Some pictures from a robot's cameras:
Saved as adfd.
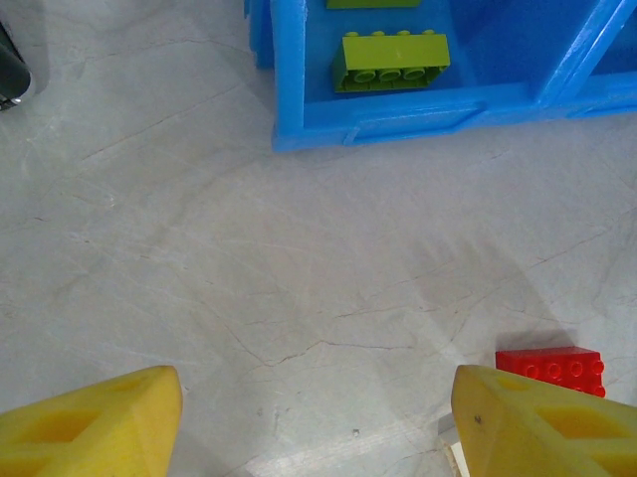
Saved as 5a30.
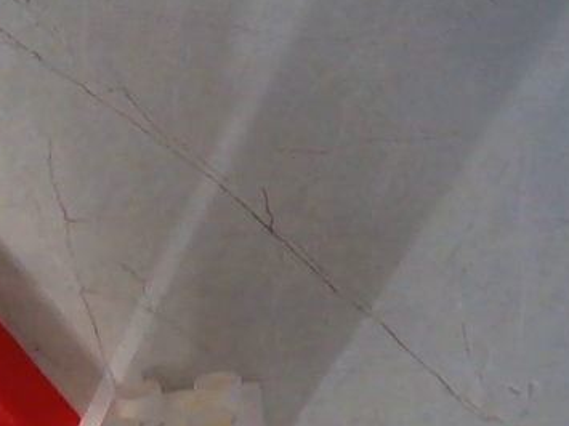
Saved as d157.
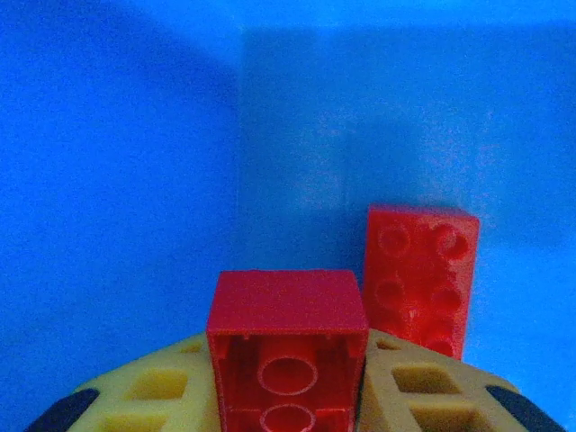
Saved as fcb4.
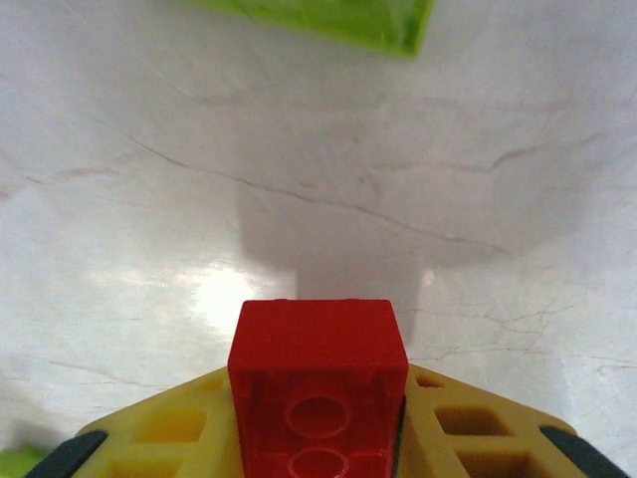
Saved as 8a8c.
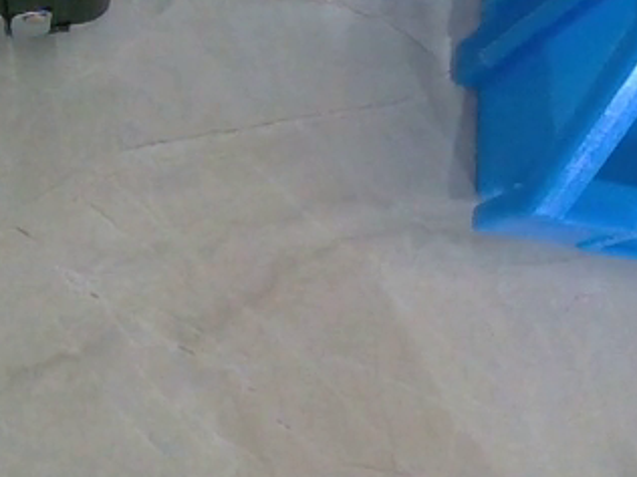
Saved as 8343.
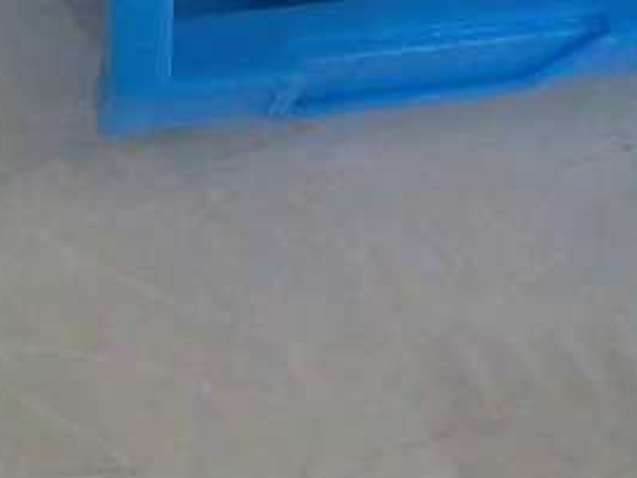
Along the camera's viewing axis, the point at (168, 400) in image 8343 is 23.4 cm out.
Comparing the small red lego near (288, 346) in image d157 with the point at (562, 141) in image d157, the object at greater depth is the point at (562, 141) in image d157.
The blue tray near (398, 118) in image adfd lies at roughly 20.4 cm from the camera.
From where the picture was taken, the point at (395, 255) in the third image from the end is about 11.3 cm away.
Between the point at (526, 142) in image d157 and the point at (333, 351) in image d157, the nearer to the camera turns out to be the point at (333, 351) in image d157.
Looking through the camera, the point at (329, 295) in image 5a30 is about 12.6 cm away.
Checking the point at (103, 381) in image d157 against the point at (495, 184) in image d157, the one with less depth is the point at (103, 381) in image d157.
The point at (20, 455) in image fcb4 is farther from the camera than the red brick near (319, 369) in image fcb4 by 7.6 cm.
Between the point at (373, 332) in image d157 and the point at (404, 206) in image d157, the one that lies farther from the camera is the point at (404, 206) in image d157.
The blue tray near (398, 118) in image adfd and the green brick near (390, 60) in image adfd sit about 4.5 cm from each other.
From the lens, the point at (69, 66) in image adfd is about 22.3 cm away.
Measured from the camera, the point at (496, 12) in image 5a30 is 11.8 cm away.
